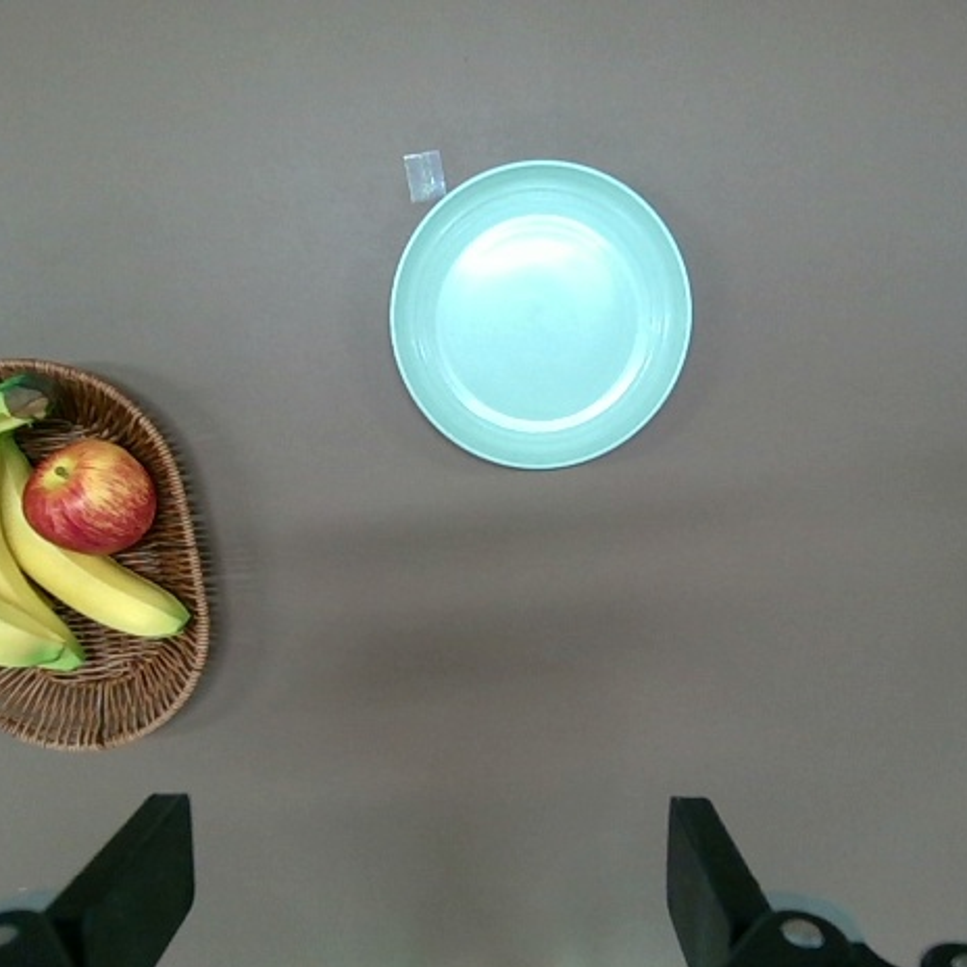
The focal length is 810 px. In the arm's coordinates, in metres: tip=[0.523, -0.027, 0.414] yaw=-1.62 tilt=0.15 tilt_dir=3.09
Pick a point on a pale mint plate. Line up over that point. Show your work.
Pale mint plate: pixel (538, 313)
Where the gripper would land: (468, 458)
Error right in the image ≈ 0.049 m
Error up in the image ≈ 0.099 m
Image right, in the arm's axes = (cos(yaw), sin(yaw)) = (cos(-1.62), sin(-1.62)) = (-0.049, -0.999)
Image up, in the arm's axes = (-sin(yaw), cos(yaw)) = (0.999, -0.049)
Move = error right × image right + error up × image up = 0.049 × (-0.049, -0.999) + 0.099 × (0.999, -0.049) = (0.097, -0.054) m
Goal = tip + move = (0.523, -0.027) + (0.097, -0.054) = (0.620, -0.081) m
Distance to move = √(0.097² + (-0.054)²) = 0.111 m
Lined up already (within 0.02 m)? 0.111 ≥ 0.02, so no
